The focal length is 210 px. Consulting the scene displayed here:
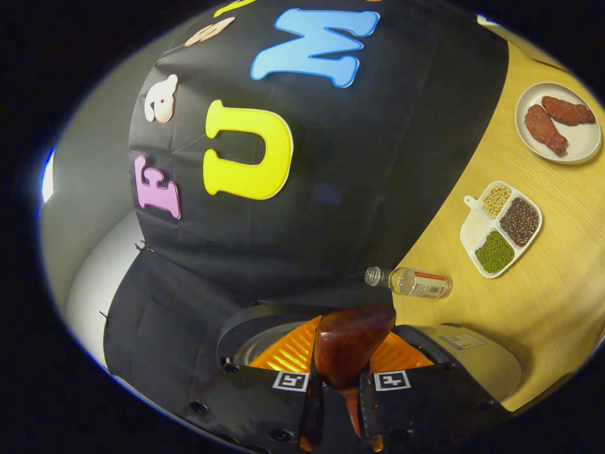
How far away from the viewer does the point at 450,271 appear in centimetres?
37.3

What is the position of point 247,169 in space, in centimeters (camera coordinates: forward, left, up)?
(55.6, 16.5, 18.9)

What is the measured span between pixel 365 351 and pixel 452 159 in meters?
0.58

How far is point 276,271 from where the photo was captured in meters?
0.70

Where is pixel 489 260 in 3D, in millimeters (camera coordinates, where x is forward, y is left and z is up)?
(245, -340, -71)

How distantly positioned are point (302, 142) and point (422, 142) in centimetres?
31.7

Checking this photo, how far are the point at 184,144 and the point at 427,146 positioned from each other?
2.497 feet

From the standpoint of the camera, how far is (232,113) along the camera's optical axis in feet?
1.55

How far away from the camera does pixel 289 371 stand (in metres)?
0.07

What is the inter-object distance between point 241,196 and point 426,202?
1.852 ft

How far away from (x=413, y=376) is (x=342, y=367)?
0.095 ft

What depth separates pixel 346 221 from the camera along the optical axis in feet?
1.93

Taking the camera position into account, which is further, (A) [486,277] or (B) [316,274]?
(B) [316,274]

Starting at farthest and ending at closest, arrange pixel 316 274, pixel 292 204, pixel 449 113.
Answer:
pixel 316 274 > pixel 292 204 > pixel 449 113

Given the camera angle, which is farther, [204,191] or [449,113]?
[204,191]

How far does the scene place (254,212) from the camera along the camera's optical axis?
639 mm

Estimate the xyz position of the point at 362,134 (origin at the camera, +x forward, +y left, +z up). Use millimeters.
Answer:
(443, -139, 267)

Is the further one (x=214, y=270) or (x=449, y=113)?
(x=214, y=270)

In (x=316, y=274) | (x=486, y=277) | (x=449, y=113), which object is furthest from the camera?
(x=316, y=274)

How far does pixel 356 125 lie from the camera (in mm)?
433

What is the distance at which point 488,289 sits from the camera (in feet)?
0.77

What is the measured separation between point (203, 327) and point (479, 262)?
1.09m

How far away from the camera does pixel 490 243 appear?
0.25 m
